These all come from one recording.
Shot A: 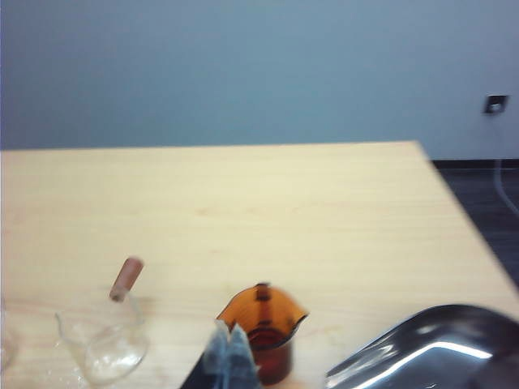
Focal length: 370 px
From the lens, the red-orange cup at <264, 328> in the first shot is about 332 millimeters away.
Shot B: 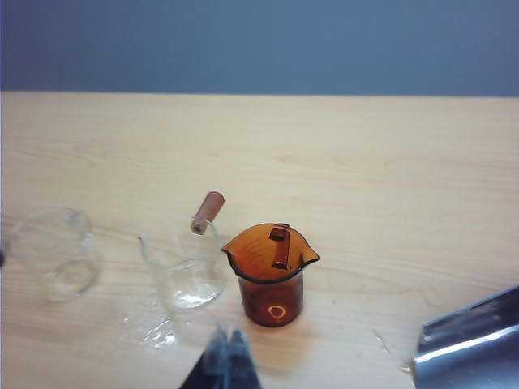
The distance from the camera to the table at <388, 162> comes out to 446 millimeters.
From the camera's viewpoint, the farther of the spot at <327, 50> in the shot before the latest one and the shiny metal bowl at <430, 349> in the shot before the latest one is the spot at <327, 50> in the shot before the latest one.
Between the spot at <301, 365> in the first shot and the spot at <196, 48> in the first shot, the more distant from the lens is the spot at <196, 48> in the first shot.
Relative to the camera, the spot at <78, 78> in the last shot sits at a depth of 692 millimeters.
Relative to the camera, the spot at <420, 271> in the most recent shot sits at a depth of 320 millimeters.
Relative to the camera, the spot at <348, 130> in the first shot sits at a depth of 1707 millimeters.
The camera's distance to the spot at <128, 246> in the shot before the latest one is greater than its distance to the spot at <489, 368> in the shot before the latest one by 178 millimeters.
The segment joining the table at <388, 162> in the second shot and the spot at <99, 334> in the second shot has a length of 353 millimeters.
